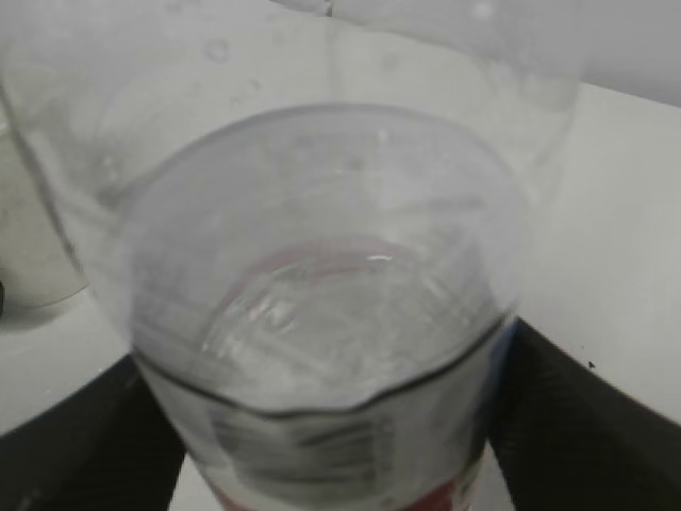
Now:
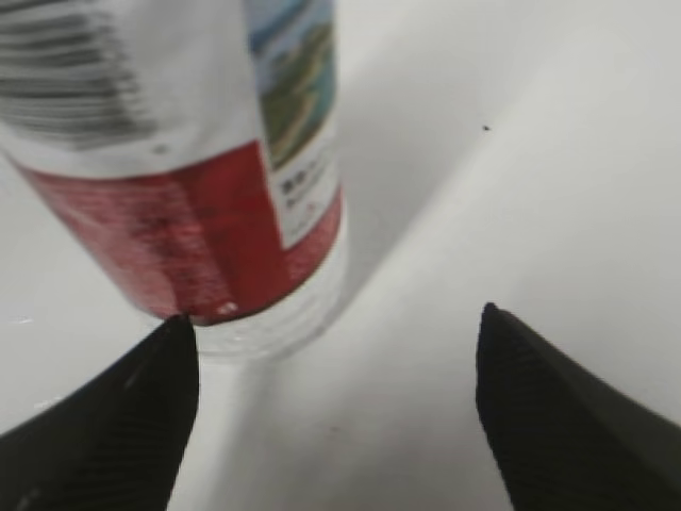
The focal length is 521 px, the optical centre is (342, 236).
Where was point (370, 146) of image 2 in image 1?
hidden
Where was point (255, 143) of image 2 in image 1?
[452, 480]
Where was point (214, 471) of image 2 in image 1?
out of view
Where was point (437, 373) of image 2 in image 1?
out of view
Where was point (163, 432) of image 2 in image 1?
on the gripper
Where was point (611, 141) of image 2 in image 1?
out of view
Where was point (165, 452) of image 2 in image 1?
on the gripper
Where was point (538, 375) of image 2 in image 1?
on the gripper
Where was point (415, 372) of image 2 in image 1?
out of view
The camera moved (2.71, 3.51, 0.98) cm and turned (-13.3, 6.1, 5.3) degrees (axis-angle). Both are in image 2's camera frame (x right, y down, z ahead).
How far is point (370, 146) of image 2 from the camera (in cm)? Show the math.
In image 1: hidden, so can't triangulate
Depth by eye ≈ 20.1 cm
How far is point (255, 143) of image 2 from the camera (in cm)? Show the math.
In image 1: (452, 480)
Lens distortion: small
Without the rotation = (452, 480) rotated by (13.3, -6.1, -5.3) degrees = (404, 335)
Parallax in y = 335 - 143 = 192 px
Pixels from centre = 335 - 236 = 99 px
Depth = (focal length · move down - pixels from centre · move ahead) / parallax = (521 · 3.51 - 99 · 0.98) / 192 = (1828.71 - 97.02) / 192 = 1731.69 / 192 = 9.0 cm
